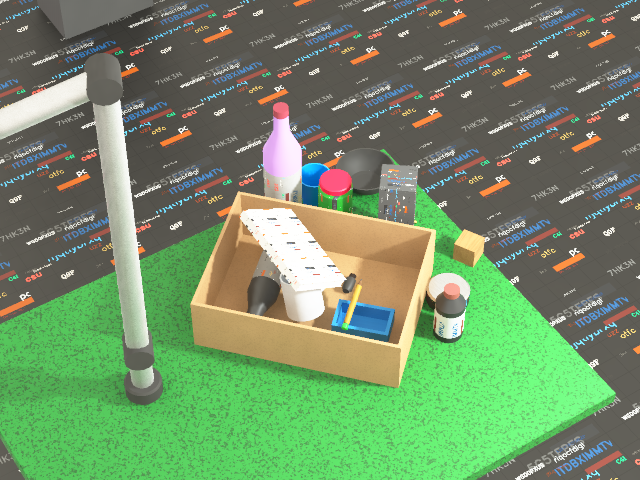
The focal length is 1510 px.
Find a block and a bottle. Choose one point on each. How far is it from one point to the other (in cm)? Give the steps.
Block: at (468, 248), depth ≈ 299.3 cm
Bottle: at (282, 159), depth ≈ 294.9 cm
Offset across the image ≈ 40.6 cm
Depth offset = 299.3 − 294.9 = 4.4 cm
Total distance = √(offset across the image² + depth offset²) = √(40.6² + 4.4²) = 40.8 cm
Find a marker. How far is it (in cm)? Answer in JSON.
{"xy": [352, 305], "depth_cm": 288.1}
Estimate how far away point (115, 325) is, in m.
2.92
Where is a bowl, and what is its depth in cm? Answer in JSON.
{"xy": [364, 169], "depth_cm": 319.5}
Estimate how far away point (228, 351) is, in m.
2.88
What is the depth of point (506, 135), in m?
4.59
